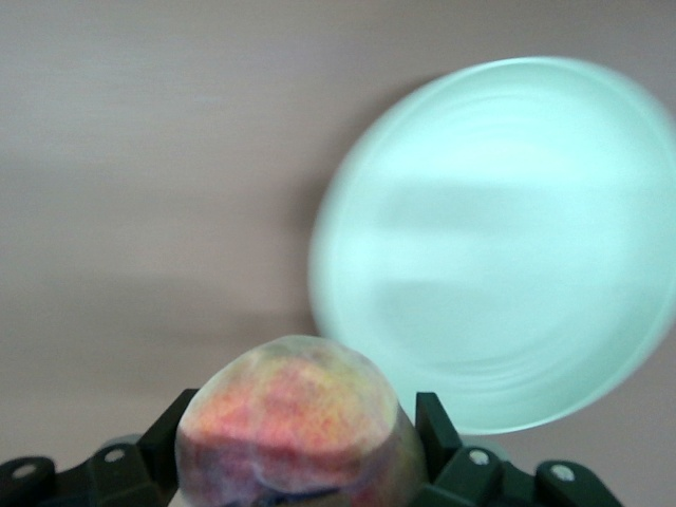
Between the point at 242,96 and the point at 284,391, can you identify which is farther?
the point at 242,96

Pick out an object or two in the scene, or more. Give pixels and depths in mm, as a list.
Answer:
- brown table (148, 160): 226 mm
- peach (298, 427): 105 mm
- green plate (498, 244): 256 mm

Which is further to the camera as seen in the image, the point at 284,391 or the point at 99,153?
the point at 99,153

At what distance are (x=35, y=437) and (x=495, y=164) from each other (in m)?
0.337

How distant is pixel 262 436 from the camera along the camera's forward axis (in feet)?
0.345

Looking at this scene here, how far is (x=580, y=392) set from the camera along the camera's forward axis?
0.890ft

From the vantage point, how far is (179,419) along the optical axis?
5.01 inches

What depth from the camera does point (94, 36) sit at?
20.9 centimetres

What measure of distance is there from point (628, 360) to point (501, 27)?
22.3cm

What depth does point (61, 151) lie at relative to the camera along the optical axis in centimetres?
22.1

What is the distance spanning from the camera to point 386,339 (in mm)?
260

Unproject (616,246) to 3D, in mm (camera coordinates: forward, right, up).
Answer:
(261, 177, 5)

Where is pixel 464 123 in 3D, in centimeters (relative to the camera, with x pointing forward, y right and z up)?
(23.1, 7.0, 7.5)

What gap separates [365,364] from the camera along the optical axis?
0.412 ft

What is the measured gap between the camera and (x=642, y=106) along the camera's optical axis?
0.248m

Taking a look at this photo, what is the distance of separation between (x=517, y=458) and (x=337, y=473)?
26.2 cm

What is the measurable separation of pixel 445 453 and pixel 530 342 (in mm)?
189
